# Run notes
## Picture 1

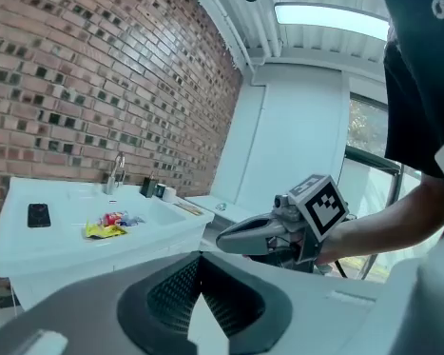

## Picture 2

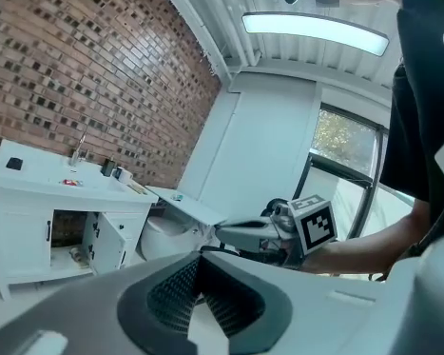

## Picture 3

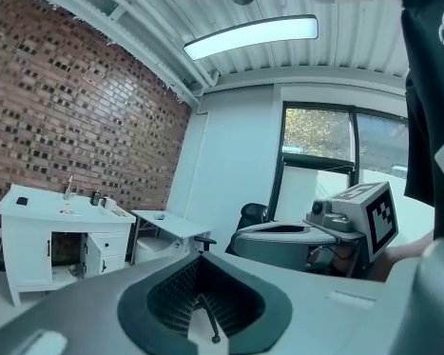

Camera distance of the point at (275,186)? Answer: 1717 millimeters
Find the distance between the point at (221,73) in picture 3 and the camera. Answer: 1994 millimeters
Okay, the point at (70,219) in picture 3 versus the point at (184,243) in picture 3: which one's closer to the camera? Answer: the point at (70,219) in picture 3
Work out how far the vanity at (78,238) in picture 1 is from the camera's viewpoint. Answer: 391 millimeters
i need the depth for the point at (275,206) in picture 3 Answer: 1680 millimeters
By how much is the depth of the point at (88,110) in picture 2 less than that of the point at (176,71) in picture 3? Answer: 1239 millimeters
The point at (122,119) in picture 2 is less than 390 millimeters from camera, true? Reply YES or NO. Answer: NO
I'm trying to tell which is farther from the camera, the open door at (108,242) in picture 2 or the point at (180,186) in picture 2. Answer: the point at (180,186) in picture 2
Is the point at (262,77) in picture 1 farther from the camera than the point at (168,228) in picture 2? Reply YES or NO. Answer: YES
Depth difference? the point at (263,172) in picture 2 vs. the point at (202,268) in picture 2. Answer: 1532 millimeters
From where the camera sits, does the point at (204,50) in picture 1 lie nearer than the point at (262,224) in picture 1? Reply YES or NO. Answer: NO
